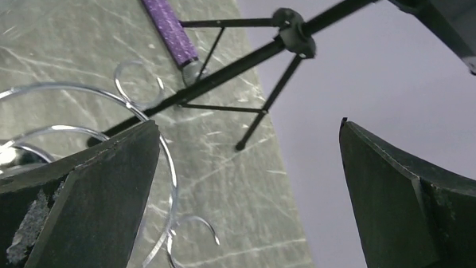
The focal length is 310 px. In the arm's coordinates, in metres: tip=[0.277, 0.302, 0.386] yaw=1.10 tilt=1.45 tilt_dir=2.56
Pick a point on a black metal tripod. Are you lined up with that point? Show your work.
Black metal tripod: at (290, 36)
Spot straight below the gripper: (45, 214)
Error right in the picture ≈ 0.131 m
Error up in the picture ≈ 0.183 m
Picture right, in the arm's axes = (cos(yaw), sin(yaw)) = (cos(1.10), sin(1.10)) = (0.454, 0.891)
Picture up, in the arm's axes = (-sin(yaw), cos(yaw)) = (-0.891, 0.454)
Move = error right * picture right + error up * picture up = 0.131 * (0.454, 0.891) + 0.183 * (-0.891, 0.454) = (-0.104, 0.200) m
Target = tip + move = (0.277, 0.302) + (-0.104, 0.200) = (0.173, 0.502) m
Distance to move = sqrt((-0.104)^2 + 0.200^2) = 0.225 m
Lined up (within 0.02 m)? 0.225 >= 0.02, so no
